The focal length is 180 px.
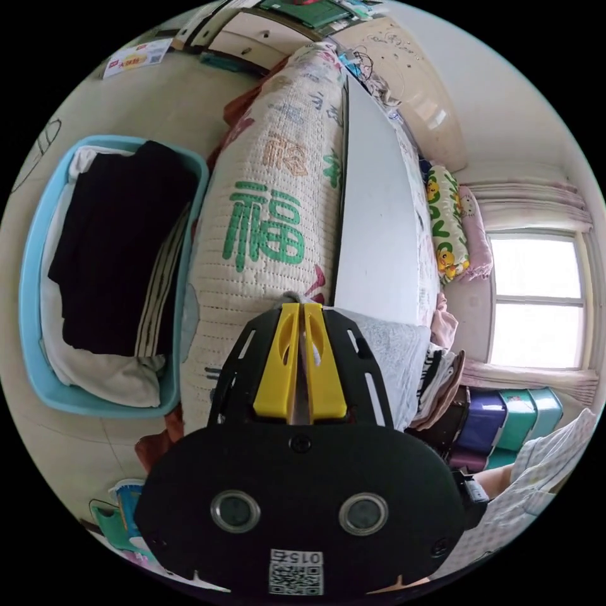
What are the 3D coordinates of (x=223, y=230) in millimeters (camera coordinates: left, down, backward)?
(85, -82, -167)

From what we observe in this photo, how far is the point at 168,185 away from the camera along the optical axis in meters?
0.236

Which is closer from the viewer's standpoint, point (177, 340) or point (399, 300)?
point (177, 340)

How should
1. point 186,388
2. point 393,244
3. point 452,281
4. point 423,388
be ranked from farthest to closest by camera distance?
point 452,281, point 423,388, point 393,244, point 186,388

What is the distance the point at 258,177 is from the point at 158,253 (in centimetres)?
25.7

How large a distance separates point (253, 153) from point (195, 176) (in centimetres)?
22.4

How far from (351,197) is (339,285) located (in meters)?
0.165

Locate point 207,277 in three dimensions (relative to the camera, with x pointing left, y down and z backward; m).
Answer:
(0.098, -0.031, -0.163)

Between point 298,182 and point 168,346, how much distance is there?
38.1 cm

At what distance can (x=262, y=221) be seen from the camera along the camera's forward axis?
0.181 metres

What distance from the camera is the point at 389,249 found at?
36.7 cm

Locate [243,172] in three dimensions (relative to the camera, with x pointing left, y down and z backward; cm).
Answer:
(7.5, -16.8, -17.5)

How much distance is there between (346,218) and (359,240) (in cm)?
4.5

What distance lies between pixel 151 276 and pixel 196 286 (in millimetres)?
213

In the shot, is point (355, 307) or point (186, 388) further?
point (355, 307)

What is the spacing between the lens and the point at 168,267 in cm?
29.1

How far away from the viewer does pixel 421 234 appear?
2.291 ft

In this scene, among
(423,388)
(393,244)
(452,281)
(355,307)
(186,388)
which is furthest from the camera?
(452,281)

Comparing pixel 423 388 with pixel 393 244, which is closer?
pixel 393 244

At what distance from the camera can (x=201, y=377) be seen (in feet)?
0.515

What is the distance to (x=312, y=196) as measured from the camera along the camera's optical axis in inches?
9.04

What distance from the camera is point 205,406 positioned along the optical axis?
15.5 cm

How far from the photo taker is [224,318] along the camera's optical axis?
164mm
